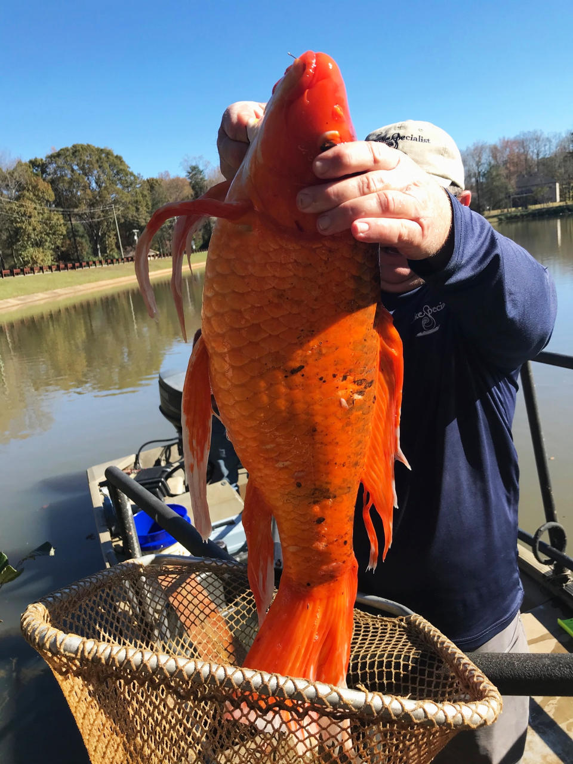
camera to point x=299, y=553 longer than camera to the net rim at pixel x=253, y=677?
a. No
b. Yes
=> b. Yes
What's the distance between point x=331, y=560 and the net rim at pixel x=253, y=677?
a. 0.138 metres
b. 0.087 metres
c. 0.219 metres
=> c. 0.219 metres
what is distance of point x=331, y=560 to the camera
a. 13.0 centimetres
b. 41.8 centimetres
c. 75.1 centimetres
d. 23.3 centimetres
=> c. 75.1 centimetres
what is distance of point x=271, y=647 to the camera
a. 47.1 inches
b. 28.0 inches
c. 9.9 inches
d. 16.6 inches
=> b. 28.0 inches
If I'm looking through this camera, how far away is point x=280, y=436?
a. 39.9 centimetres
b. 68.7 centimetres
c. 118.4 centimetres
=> b. 68.7 centimetres
